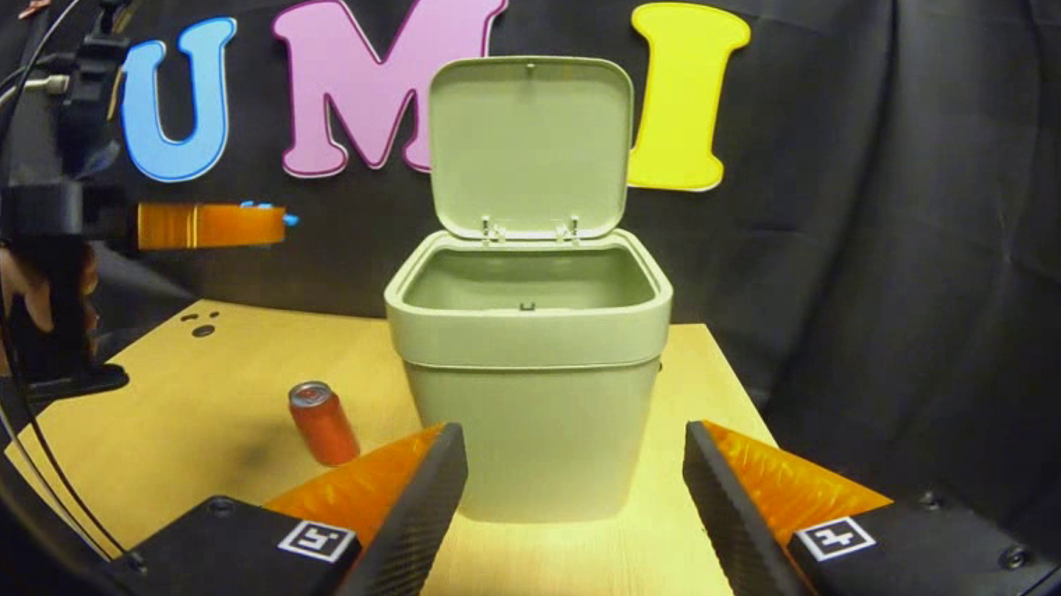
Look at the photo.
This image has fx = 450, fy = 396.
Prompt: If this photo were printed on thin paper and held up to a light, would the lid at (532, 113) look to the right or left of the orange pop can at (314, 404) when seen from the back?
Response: left

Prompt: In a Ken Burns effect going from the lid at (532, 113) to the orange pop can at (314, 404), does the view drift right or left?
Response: left

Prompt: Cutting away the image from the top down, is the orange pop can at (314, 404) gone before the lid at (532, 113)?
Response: no

